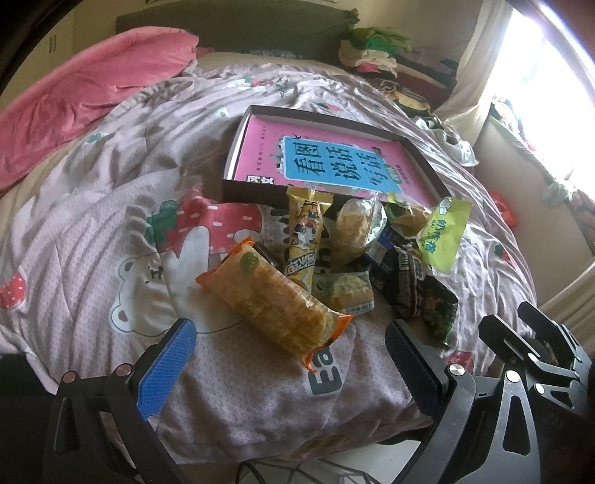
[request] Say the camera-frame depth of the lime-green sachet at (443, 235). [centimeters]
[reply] 18.4 cm.
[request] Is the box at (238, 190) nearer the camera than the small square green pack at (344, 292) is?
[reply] No.
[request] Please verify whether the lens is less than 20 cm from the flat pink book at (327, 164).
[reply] No.
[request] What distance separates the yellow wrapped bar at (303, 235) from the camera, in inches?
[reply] 6.9 in.
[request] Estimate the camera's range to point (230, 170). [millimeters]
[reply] 234 mm.
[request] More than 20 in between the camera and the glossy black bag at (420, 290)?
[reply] No.
